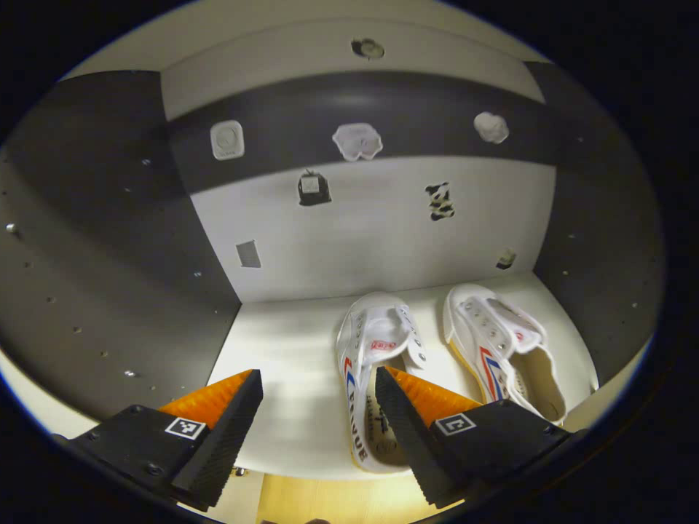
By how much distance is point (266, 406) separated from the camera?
7.32 inches

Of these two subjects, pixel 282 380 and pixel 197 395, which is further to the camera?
pixel 282 380

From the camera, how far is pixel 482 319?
0.609 ft

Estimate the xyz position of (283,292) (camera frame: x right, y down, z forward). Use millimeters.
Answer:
(-94, 51, 322)

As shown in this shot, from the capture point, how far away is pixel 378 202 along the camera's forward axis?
244mm

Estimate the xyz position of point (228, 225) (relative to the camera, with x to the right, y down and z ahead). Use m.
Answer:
(-0.145, -0.052, 0.251)

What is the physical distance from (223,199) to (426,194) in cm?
22.9

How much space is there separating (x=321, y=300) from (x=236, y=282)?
0.129 meters

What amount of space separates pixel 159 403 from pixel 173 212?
230mm

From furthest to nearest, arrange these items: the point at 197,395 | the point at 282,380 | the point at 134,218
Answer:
the point at 282,380
the point at 134,218
the point at 197,395

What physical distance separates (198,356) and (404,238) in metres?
0.291

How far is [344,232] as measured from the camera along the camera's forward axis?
266 millimetres

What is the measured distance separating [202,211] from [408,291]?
11.91 inches

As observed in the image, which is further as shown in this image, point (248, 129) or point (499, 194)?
point (499, 194)

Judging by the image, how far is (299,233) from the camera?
26.4 cm

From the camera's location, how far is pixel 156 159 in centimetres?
15.7

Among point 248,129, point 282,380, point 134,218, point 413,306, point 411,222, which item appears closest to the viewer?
point 134,218

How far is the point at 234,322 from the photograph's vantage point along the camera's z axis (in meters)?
0.299

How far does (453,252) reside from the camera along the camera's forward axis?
0.287 metres

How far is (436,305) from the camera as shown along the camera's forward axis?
296mm

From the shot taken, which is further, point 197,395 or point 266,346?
point 266,346

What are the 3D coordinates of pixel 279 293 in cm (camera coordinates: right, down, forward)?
(-10.0, 5.2, 32.3)

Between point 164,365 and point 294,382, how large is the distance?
0.455 ft
